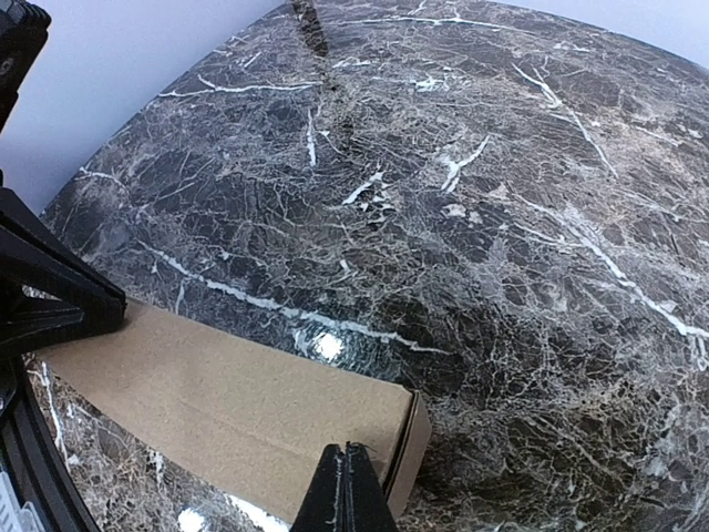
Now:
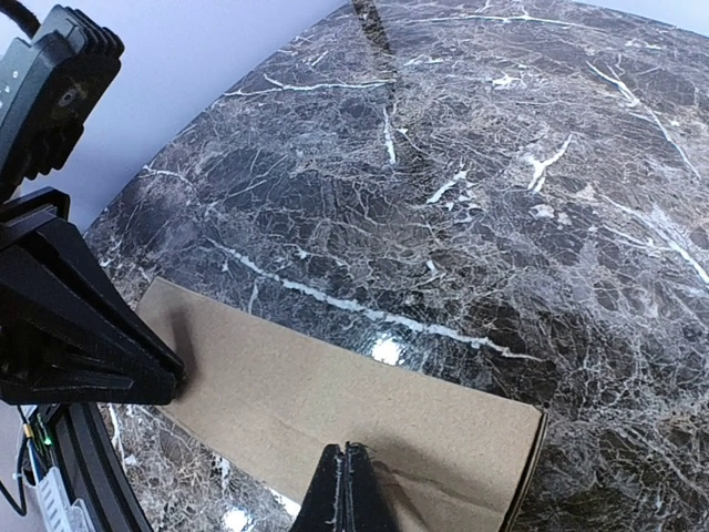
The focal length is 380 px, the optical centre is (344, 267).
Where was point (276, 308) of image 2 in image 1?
[200, 308]
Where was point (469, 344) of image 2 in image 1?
[378, 338]
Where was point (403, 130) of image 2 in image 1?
[325, 132]
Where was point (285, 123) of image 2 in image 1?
[214, 125]
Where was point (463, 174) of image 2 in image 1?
[379, 175]
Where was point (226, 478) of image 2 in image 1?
[160, 472]
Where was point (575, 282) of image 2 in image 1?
[483, 278]
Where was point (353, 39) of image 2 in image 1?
[286, 40]
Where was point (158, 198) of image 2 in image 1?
[93, 201]
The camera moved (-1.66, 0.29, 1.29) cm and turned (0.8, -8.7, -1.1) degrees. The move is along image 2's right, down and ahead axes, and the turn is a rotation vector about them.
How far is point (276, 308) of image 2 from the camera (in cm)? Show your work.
Same point in image 1: (200, 308)
Lens distortion: too large to triangulate
Estimated depth ≈ 25.6 cm
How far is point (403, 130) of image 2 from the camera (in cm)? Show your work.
Same point in image 1: (325, 132)
Lens distortion: too large to triangulate
Estimated depth ≈ 31.1 cm
